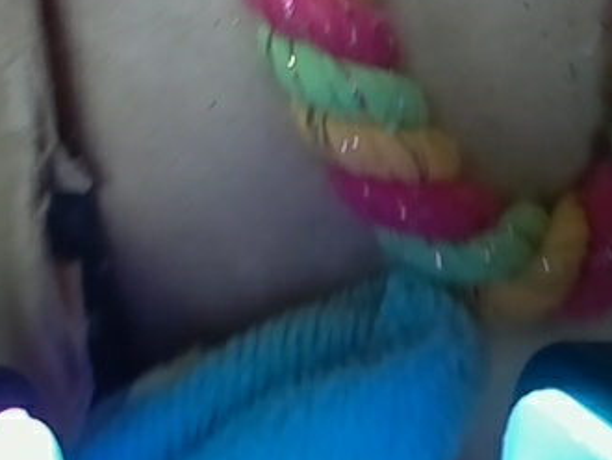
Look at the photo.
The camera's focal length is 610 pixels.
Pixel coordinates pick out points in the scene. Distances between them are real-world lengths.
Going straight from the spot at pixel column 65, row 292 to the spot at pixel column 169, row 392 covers 2.3 centimeters.
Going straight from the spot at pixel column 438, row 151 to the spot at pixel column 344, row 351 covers 3.3 centimeters.
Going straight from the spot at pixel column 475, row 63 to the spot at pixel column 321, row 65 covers 2.6 centimeters.
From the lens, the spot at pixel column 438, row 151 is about 8.3 centimeters away.
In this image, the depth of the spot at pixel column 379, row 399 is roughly 9.1 centimeters.
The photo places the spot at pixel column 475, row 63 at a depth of 9.0 centimeters.
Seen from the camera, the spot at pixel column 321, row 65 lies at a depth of 7.8 centimeters.
